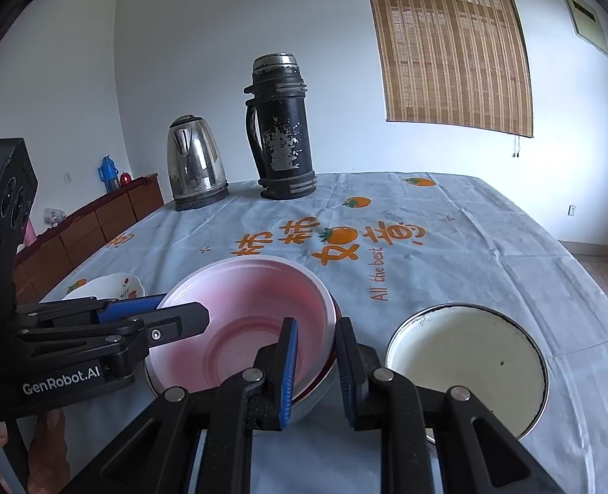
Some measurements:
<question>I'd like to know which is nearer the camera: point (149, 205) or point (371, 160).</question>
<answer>point (371, 160)</answer>
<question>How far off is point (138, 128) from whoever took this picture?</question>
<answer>around 200 centimeters</answer>
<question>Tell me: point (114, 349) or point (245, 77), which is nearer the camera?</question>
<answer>point (114, 349)</answer>
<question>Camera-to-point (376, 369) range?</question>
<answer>around 8 centimeters</answer>
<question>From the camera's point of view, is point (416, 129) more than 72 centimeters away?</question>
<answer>yes</answer>
